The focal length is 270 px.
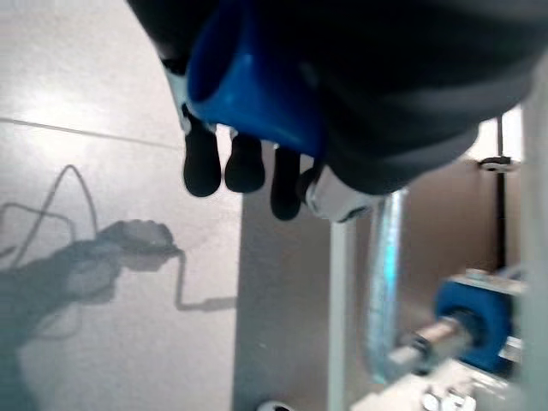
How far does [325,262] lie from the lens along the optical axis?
2.188 ft

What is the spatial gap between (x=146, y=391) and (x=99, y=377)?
76 mm

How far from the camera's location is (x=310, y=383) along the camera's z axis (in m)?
0.61

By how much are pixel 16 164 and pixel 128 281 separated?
0.715 feet

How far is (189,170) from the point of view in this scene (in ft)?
0.40

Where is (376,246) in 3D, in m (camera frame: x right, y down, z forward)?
(0.052, 0.014, 0.140)

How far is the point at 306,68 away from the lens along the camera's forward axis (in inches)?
2.96

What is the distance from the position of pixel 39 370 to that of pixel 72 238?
18.2 cm

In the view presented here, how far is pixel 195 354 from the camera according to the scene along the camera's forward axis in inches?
18.75

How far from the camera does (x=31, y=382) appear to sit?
354 millimetres

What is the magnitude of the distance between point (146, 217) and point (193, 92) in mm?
425

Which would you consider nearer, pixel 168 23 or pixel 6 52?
pixel 168 23

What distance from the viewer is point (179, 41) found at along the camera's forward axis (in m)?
0.09

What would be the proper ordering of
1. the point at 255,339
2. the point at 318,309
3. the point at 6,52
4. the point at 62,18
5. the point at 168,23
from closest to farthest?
the point at 168,23 → the point at 6,52 → the point at 62,18 → the point at 255,339 → the point at 318,309

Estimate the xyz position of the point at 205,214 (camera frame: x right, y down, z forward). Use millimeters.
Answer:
(-138, -8, 507)

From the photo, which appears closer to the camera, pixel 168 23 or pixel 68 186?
pixel 168 23

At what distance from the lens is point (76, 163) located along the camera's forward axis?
1.320 feet
